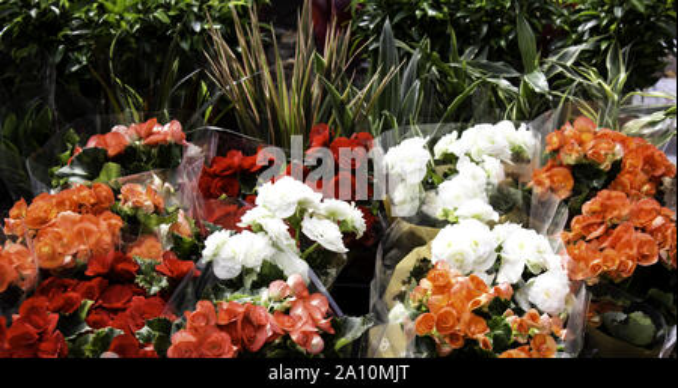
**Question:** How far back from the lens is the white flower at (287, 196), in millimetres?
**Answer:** 1345 mm

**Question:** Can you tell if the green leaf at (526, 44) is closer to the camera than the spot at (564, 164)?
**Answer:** no

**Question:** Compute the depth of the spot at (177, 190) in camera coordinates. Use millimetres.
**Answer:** 1555 mm

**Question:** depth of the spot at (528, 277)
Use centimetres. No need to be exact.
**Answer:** 133 cm

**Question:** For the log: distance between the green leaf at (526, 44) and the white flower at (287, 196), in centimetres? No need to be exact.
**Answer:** 82 cm

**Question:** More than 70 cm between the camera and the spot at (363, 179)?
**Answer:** yes

